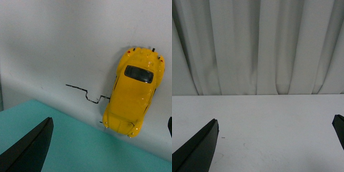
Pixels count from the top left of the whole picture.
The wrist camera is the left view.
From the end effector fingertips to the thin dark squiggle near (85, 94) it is 9.6 centimeters.
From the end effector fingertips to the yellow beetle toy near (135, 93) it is 4.5 centimeters.
